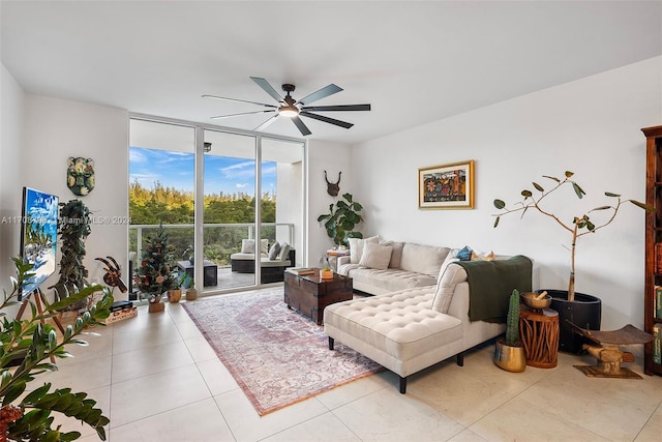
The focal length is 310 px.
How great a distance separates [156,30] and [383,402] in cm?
328

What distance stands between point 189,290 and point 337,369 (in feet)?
9.98

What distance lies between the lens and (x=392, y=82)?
3.41 metres

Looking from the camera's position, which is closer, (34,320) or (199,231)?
(34,320)

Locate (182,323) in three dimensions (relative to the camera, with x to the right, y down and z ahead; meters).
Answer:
(-1.78, 1.23, 3.76)

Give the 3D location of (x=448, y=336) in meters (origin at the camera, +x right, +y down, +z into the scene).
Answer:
(0.94, 0.93, 2.52)

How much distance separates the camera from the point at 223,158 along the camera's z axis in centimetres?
527

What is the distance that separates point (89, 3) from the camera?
2166 millimetres

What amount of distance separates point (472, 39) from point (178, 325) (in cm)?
417

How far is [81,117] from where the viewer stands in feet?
13.3

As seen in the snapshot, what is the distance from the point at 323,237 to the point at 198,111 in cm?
313

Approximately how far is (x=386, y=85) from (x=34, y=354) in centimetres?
353

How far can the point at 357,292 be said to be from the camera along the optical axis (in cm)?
511

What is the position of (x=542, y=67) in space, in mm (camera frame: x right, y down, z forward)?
(2056, -1488, 3045)

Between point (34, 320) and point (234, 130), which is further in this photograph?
point (234, 130)

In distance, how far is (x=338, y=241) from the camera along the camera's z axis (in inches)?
236

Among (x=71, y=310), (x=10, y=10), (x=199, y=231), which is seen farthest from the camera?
(x=199, y=231)

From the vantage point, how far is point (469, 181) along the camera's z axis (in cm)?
434

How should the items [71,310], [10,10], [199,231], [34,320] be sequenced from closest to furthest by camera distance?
[34,320]
[10,10]
[71,310]
[199,231]

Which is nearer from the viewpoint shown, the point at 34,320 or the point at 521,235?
the point at 34,320

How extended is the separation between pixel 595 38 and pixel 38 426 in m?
3.95

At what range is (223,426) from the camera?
1.96m

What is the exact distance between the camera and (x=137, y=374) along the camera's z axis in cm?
258
